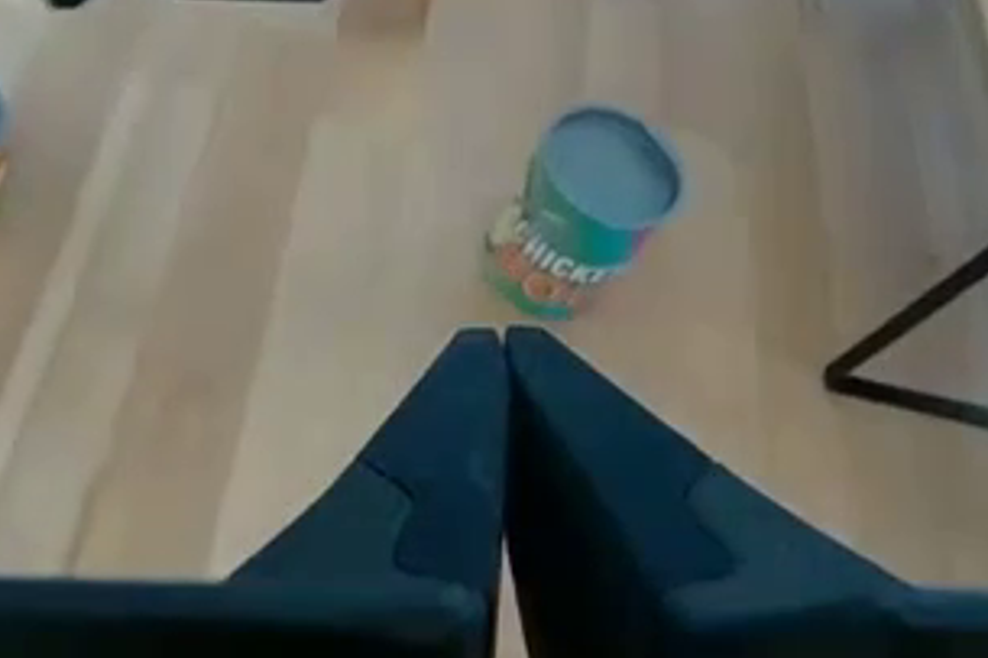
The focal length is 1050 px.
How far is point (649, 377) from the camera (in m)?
0.489
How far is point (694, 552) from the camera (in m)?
0.061
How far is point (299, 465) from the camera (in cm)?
42.4
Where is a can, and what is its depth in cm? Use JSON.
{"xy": [597, 199], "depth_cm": 43.7}
